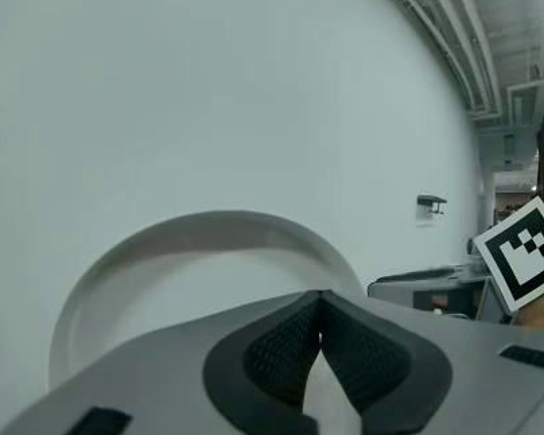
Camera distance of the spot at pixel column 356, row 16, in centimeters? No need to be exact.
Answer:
Maybe 61 cm.
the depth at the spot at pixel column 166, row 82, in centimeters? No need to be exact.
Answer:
I'd say 36 cm.
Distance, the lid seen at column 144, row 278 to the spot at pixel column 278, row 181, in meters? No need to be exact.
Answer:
The distance is about 0.39 m.
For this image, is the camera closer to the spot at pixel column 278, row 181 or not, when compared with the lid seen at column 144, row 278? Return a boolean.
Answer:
False
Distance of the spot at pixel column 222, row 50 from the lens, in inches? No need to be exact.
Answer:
The depth is 16 in.
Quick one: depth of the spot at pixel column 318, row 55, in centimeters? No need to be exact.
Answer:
About 53 cm.
